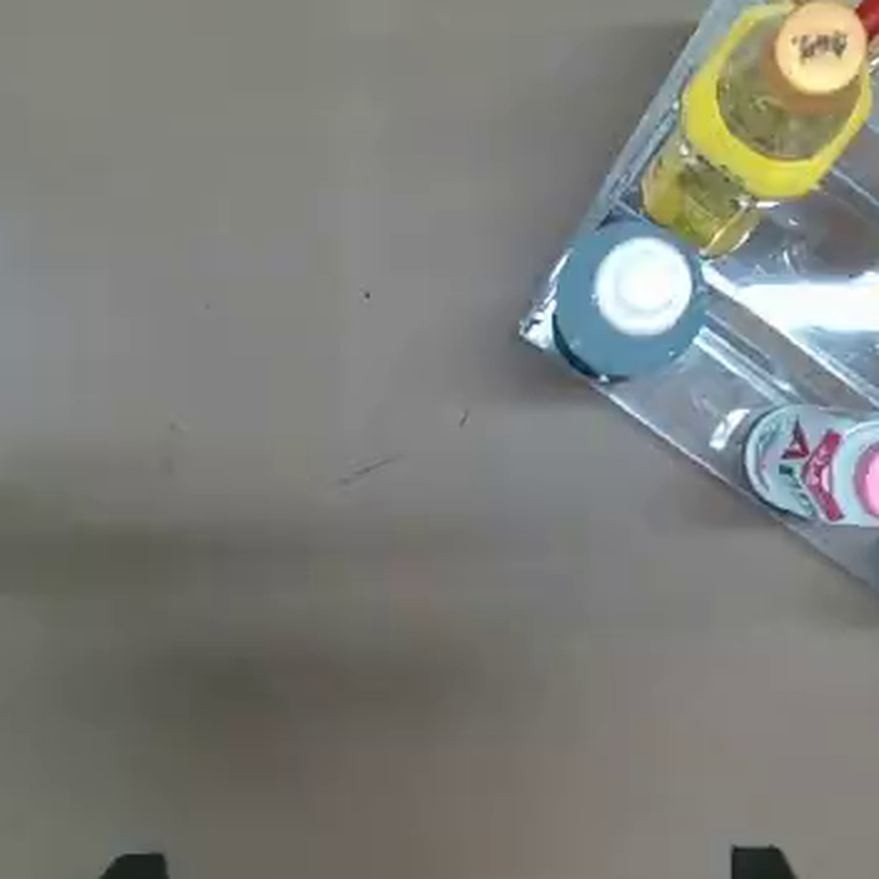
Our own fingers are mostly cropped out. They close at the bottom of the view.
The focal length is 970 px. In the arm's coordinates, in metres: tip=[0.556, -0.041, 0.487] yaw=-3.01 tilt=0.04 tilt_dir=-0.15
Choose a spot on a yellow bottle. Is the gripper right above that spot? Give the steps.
Yellow bottle: pixel (777, 101)
Going straight down, the gripper lands at: (531, 525)
Error right in the image ≈ 0.090 m
Error up in the image ≈ 0.174 m
Image right, in the arm's axes = (cos(yaw), sin(yaw)) = (cos(-3.01), sin(-3.01)) = (-0.991, -0.131)
Image up, in the arm's axes = (-sin(yaw), cos(yaw)) = (0.131, -0.991)
Move = error right · image right + error up · image up = 0.090 · (-0.991, -0.131) + 0.174 · (0.131, -0.991) = (-0.066, -0.184) m
Target = tip + move = (0.556, -0.041) + (-0.066, -0.184) = (0.490, -0.225) m
Distance to move = √((-0.066)² + (-0.184)²) = 0.195 m
Lined up (within 0.02 m)? 0.195 ≥ 0.02, so no
